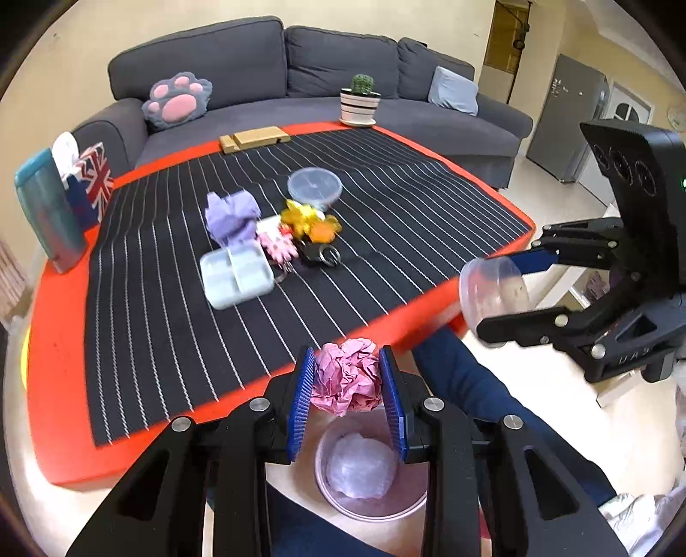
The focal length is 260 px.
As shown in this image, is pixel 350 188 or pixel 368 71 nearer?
pixel 350 188

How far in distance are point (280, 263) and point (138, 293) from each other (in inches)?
5.63

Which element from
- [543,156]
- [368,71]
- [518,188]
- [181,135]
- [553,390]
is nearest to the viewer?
[181,135]

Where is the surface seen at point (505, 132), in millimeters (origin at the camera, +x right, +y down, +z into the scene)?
(988, -981, 1193)

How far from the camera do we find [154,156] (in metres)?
0.496

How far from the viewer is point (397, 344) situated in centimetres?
19.8

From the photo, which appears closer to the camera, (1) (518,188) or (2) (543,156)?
(1) (518,188)

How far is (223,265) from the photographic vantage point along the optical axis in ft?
0.680

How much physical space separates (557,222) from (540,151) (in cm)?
174.2

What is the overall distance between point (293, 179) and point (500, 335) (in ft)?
0.836

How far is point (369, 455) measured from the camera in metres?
0.494

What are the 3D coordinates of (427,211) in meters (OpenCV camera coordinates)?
(0.104, -0.102, 0.317)

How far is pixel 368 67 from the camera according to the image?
38.65 inches

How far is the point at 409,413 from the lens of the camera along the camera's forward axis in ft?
0.244

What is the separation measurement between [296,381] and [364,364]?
3.6cm

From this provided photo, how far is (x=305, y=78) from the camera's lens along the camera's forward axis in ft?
3.021

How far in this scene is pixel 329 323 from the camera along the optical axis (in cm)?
19.5

